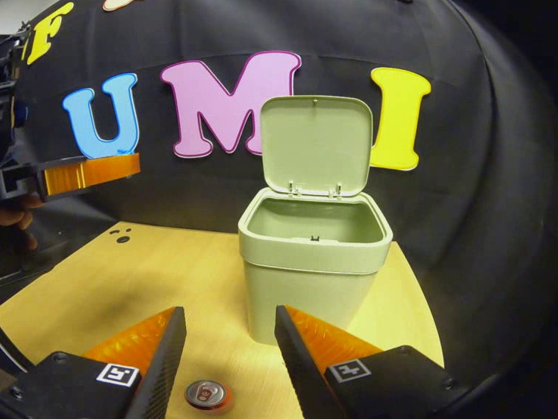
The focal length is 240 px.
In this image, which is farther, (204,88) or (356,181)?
(204,88)

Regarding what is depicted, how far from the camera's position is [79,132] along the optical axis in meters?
0.530

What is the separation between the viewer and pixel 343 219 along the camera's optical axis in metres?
0.464

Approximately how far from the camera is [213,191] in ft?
2.225

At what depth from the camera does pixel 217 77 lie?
481mm

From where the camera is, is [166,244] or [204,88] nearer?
[204,88]

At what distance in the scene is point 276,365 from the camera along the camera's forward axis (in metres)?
0.329

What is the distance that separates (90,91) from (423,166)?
1002mm

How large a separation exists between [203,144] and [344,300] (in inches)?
20.86

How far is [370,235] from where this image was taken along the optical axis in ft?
1.136

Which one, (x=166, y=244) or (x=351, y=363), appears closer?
(x=351, y=363)

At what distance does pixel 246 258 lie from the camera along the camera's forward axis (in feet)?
0.943

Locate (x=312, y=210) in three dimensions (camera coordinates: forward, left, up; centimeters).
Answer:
(46.1, -6.5, -0.2)

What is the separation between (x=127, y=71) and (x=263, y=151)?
496 millimetres

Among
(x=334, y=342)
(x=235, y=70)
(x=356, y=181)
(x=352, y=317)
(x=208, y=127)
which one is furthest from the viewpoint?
(x=208, y=127)

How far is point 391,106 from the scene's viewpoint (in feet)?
1.582

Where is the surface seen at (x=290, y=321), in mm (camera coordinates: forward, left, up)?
(127, -10, -75)

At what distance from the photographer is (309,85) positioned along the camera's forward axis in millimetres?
482

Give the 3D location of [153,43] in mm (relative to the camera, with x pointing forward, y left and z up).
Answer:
(414, 295, 516)

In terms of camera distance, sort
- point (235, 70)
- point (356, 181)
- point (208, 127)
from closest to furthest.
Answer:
point (356, 181) < point (235, 70) < point (208, 127)

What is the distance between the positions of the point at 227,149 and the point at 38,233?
948mm

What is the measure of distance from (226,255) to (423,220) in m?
0.640

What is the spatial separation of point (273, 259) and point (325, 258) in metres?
0.061
